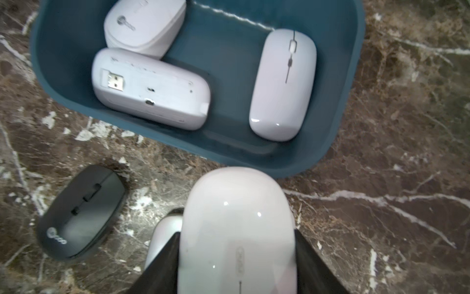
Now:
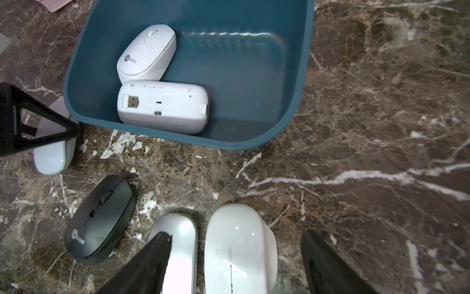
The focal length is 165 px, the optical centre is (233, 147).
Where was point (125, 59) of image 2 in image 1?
[118, 21]
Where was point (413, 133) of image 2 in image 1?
[395, 166]
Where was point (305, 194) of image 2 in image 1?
[303, 206]
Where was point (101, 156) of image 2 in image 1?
[77, 137]
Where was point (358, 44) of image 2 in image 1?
[372, 73]
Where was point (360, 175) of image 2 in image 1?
[349, 195]
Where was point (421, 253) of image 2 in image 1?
[378, 258]
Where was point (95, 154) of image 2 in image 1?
[67, 133]
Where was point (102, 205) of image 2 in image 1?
[88, 202]
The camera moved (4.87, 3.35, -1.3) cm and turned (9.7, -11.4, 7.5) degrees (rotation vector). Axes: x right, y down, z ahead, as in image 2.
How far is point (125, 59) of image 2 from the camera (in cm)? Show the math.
Match in image 1: (118, 21)
Lens distortion: small, but non-square pixels can throw off triangulation
Depth by eye ≈ 20.8 cm
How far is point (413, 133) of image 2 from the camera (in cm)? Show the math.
Match in image 1: (395, 166)
Lens distortion: small
With the camera's turn undone = (395, 166) rotated by (-9.7, 11.4, -7.5) degrees = (487, 174)
Disparity in x = 487 − 413 = 74 px
Pixels from centre = 487 − 233 = 254 px
Depth = (focal length × move right − pixels from centre × move ahead) / disparity = (165 × 4.87 − 254 × (-1.3)) / 74 = (803.55 − (-330.2)) / 74 = 1133.75 / 74 = 15.3 cm
